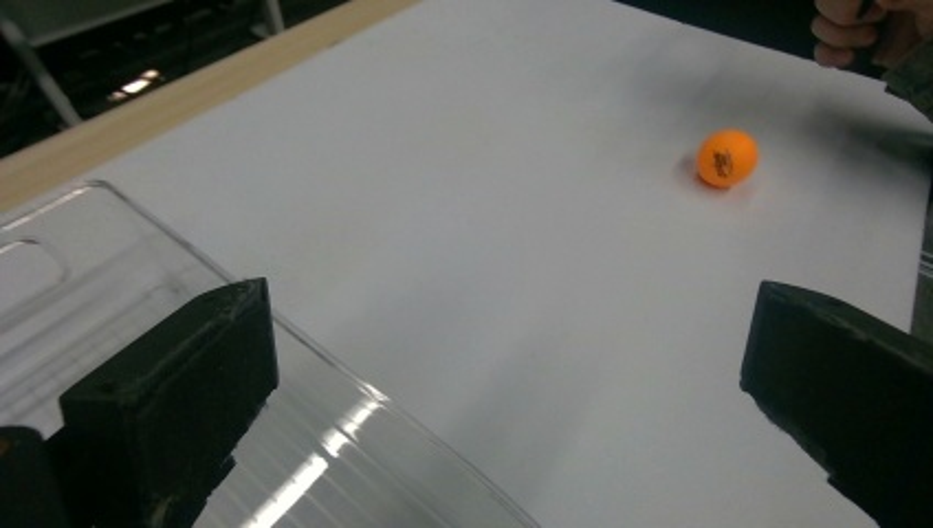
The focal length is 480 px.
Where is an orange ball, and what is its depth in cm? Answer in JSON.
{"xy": [727, 157], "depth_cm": 32.9}
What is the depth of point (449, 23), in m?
0.507
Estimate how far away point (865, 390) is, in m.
0.067
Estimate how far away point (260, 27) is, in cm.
177.9
